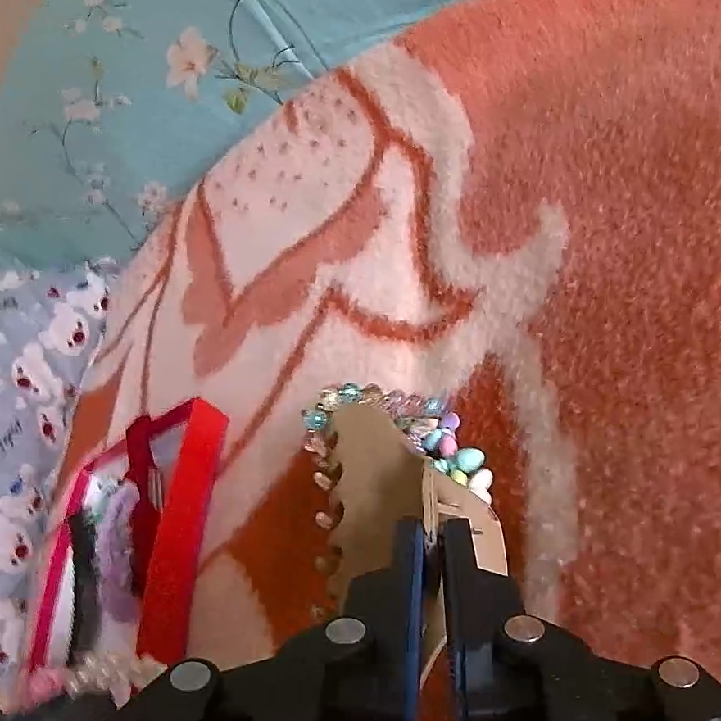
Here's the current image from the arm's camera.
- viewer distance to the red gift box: 0.319 metres
